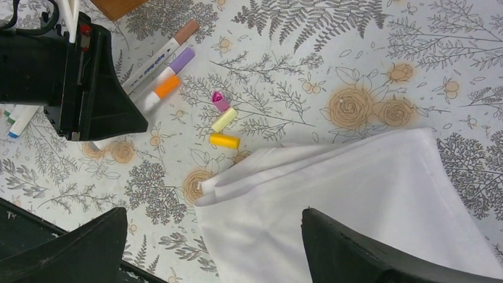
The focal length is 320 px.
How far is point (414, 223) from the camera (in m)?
0.249
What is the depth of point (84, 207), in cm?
37.8
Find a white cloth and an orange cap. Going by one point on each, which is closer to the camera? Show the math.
White cloth: pixel (374, 181), depth ≈ 26.3 cm
Orange cap: pixel (170, 83), depth ≈ 35.6 cm
Compare the depths: 26.3 < 35.6
Closer to the camera: white cloth
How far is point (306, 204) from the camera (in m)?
0.286
